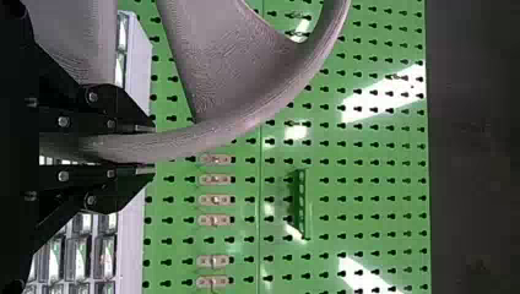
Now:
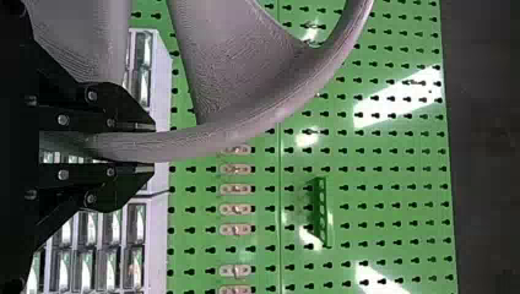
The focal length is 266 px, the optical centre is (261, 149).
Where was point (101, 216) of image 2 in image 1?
hidden
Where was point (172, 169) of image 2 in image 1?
hidden
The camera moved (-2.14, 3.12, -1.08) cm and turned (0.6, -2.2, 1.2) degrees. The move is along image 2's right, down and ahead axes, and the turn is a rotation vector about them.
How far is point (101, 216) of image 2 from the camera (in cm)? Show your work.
Match in image 1: hidden, so can't triangulate
Depth by eye ≈ 46.0 cm
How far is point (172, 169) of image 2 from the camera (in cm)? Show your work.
Match in image 1: hidden, so can't triangulate
Depth by eye ≈ 64.1 cm
